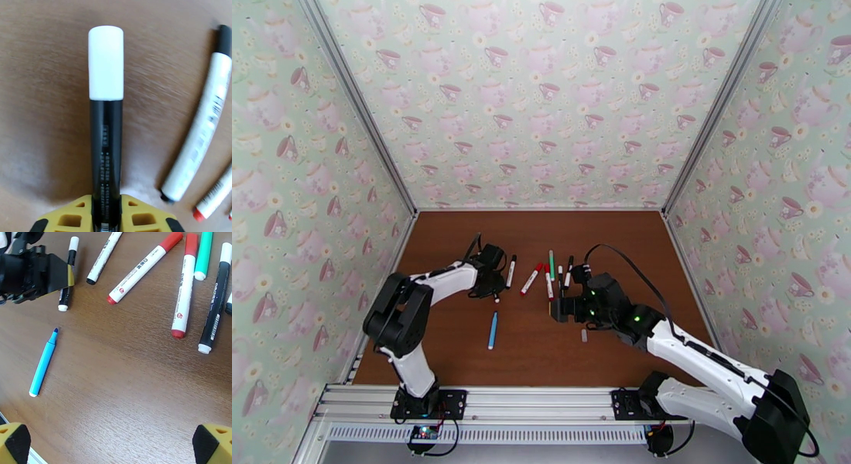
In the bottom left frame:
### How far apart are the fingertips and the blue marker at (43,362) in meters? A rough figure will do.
About 0.25 meters

